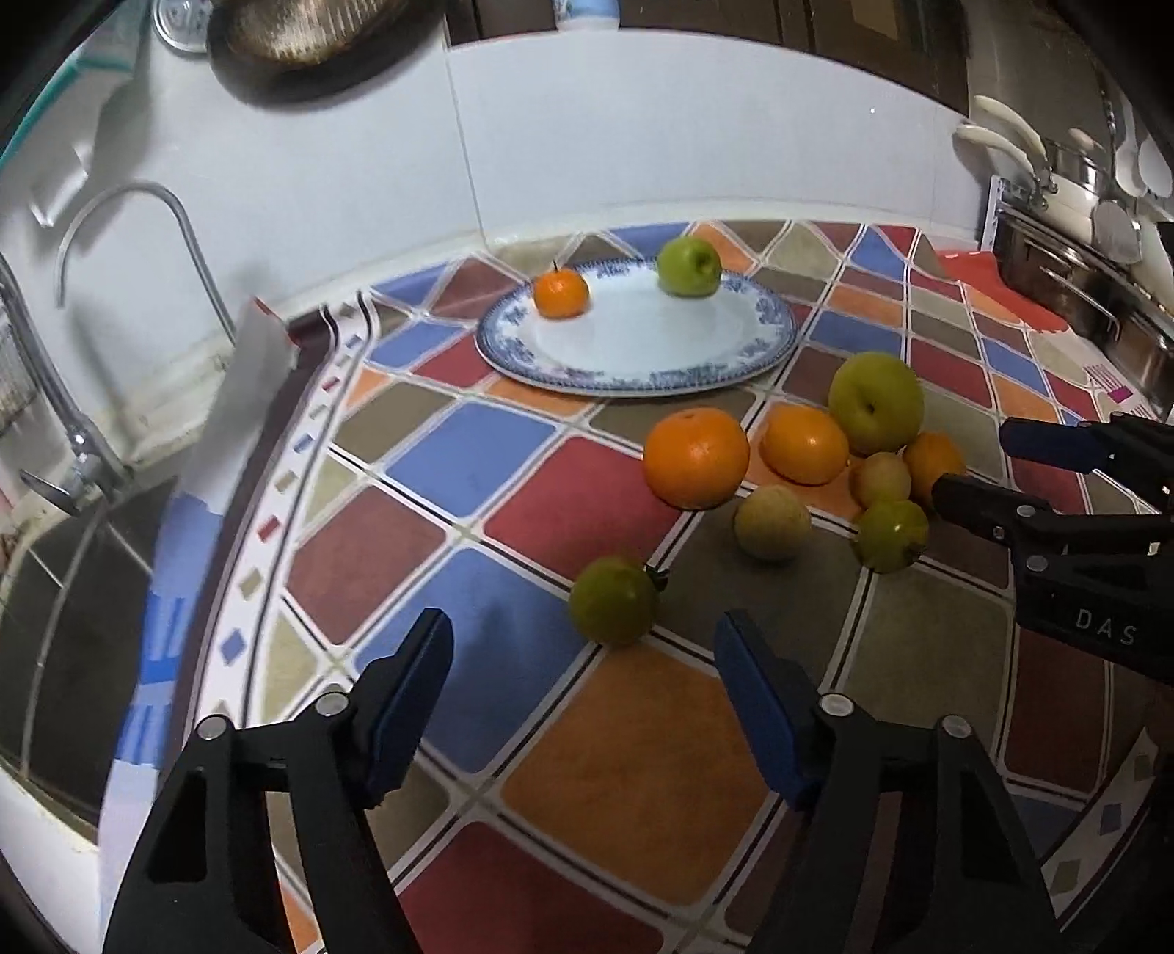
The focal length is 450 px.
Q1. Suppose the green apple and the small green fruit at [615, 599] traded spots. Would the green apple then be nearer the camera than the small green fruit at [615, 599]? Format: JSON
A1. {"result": "yes"}

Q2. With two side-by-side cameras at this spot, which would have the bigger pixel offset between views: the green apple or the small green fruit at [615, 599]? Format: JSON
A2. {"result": "the small green fruit"}

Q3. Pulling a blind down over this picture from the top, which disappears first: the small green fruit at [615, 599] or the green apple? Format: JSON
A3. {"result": "the green apple"}

